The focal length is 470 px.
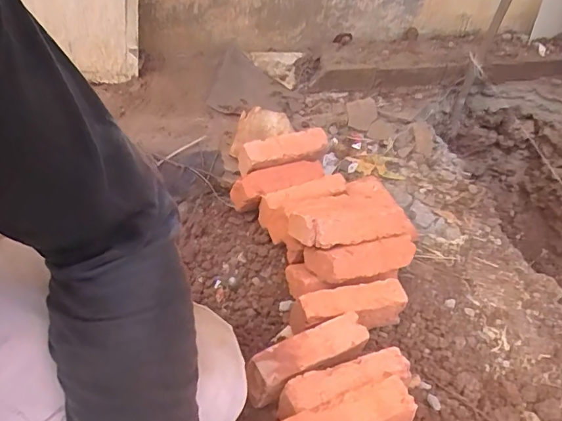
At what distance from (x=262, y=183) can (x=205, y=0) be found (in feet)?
1.335

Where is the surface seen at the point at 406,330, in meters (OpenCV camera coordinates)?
(0.191, 0.183, 0.720)

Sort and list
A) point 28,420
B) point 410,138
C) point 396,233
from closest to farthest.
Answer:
point 28,420
point 396,233
point 410,138

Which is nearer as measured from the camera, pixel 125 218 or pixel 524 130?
pixel 125 218

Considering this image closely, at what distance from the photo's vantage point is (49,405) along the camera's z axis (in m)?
0.320

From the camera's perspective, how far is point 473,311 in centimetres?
75.2

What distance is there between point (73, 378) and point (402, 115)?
0.860 metres

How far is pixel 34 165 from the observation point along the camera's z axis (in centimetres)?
25.5

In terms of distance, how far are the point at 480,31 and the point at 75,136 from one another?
1.088 meters

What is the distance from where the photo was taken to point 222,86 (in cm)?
95.3

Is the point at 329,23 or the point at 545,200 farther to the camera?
the point at 545,200

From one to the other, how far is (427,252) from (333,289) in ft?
0.839

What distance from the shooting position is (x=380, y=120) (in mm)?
991

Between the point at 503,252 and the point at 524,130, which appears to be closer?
the point at 503,252

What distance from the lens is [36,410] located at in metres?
0.319

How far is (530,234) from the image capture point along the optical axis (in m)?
1.206

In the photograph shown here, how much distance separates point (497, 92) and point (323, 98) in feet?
1.406

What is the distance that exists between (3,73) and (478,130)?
3.701ft

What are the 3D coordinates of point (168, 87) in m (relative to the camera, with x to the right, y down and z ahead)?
(-0.228, -0.250, 0.955)

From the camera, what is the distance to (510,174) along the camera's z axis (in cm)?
122.5

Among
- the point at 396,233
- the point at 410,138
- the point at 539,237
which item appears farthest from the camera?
the point at 539,237

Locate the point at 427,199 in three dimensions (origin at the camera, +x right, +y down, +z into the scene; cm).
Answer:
(28.2, -2.1, 91.0)

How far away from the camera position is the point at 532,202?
1.205m
